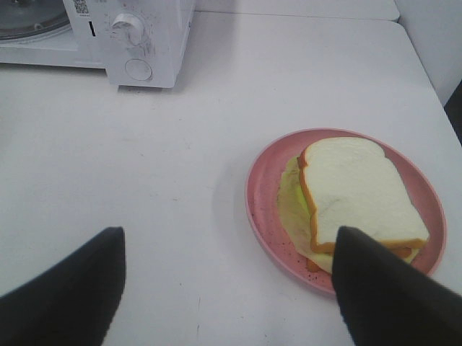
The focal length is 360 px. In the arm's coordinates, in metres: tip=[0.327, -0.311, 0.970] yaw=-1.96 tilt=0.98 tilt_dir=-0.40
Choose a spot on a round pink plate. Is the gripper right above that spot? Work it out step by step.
Round pink plate: pixel (263, 191)
Where the gripper would land: below the picture
Offset right in the picture: about 0.050 m
Offset up in the picture: about 0.165 m
Picture right, in the arm's axes = (cos(yaw), sin(yaw)) = (cos(-1.96), sin(-1.96)) = (-0.379, -0.925)
Picture up, in the arm's axes = (-sin(yaw), cos(yaw)) = (0.925, -0.379)
Move = offset right * picture right + offset up * picture up = 0.050 * (-0.379, -0.925) + 0.165 * (0.925, -0.379) = (0.134, -0.109) m
Goal = tip + move = (0.327, -0.311) + (0.134, -0.109) = (0.461, -0.420) m
Distance to move = sqrt(0.134^2 + (-0.109)^2) = 0.173 m
Lined up (within 0.02 m)? 0.173 >= 0.02, so no
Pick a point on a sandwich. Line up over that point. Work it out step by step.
Sandwich: pixel (357, 199)
Where the gripper would land: below the picture
Offset right in the picture: about 0.134 m
Offset up in the picture: about 0.129 m
Picture right, in the arm's axes = (cos(yaw), sin(yaw)) = (cos(-1.96), sin(-1.96)) = (-0.379, -0.925)
Picture up, in the arm's axes = (-sin(yaw), cos(yaw)) = (0.925, -0.379)
Move = offset right * picture right + offset up * picture up = 0.134 * (-0.379, -0.925) + 0.129 * (0.925, -0.379) = (0.069, -0.173) m
Goal = tip + move = (0.327, -0.311) + (0.069, -0.173) = (0.396, -0.484) m
Distance to move = sqrt(0.069^2 + (-0.173)^2) = 0.186 m
Lined up already (within 0.02 m)? 0.186 >= 0.02, so no
